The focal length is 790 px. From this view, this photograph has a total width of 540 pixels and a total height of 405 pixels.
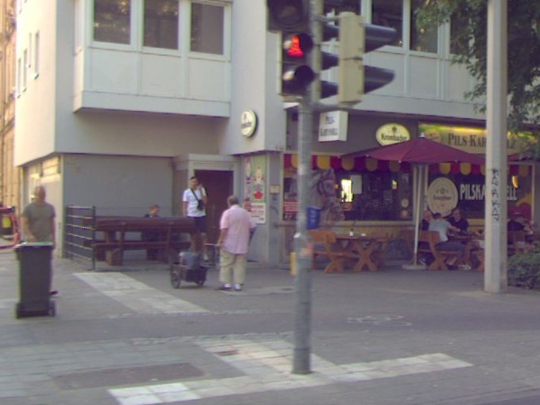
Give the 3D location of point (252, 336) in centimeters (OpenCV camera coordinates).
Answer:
(-17, 139, 866)

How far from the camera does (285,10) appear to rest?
269 inches

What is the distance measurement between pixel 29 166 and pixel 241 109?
10.5m

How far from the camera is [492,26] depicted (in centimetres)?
1315

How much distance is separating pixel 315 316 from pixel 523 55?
828 cm

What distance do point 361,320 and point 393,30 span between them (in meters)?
13.2

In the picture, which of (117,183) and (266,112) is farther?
(117,183)

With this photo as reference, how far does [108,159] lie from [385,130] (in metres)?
6.84

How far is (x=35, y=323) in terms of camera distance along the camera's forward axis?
32.0 feet

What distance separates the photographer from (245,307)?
10.8 metres

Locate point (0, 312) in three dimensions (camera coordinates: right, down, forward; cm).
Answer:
(-337, 134, 1071)

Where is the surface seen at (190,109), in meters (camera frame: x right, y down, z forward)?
(-1.88, -2.18, 19.87)

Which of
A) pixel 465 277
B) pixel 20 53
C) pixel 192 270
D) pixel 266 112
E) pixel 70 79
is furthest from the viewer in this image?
pixel 20 53

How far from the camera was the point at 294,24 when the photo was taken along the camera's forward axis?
695cm

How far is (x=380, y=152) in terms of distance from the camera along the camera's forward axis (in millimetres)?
16885

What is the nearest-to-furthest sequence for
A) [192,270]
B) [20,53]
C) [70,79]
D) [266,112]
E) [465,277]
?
[192,270]
[465,277]
[266,112]
[70,79]
[20,53]

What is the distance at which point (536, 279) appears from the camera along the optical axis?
13627 millimetres

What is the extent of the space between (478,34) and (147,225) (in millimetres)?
7832

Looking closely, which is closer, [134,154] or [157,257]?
[157,257]

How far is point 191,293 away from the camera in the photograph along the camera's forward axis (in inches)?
493

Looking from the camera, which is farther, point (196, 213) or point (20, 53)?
point (20, 53)

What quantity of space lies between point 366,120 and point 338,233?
2785 mm

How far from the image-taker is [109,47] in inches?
742
